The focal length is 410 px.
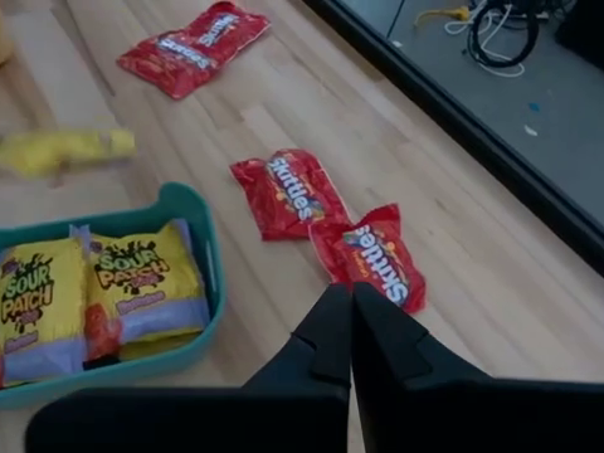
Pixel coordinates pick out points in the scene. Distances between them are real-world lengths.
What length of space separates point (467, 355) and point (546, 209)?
14.6cm

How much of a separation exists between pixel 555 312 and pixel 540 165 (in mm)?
1493

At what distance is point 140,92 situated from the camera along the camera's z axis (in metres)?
0.36

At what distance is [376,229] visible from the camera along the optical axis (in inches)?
11.14

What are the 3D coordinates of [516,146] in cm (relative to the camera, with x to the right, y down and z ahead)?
(83.9, -31.3, 160.1)

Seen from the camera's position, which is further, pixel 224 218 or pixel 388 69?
pixel 388 69

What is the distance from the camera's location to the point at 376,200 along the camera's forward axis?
32.5 cm

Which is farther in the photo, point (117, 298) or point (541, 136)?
point (541, 136)

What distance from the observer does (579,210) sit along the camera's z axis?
32.1cm

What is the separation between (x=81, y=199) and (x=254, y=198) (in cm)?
12.7

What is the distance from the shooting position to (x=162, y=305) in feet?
0.72

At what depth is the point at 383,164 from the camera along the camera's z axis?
348 millimetres

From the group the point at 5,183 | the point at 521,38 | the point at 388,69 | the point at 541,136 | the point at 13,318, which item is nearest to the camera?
the point at 13,318

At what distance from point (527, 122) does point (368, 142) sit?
163.1 centimetres

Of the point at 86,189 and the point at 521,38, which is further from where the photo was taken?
the point at 521,38

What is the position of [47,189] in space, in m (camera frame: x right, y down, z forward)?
(-0.188, -0.027, 0.298)

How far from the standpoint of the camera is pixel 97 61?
37.9cm

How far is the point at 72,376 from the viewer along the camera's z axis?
0.19 m

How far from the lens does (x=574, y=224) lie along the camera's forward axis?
315 millimetres

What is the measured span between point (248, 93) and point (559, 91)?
1.95 meters

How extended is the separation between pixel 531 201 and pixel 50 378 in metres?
0.35

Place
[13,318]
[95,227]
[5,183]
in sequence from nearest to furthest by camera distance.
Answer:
1. [13,318]
2. [95,227]
3. [5,183]

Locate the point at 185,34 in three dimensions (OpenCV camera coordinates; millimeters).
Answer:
(-117, -192, 407)
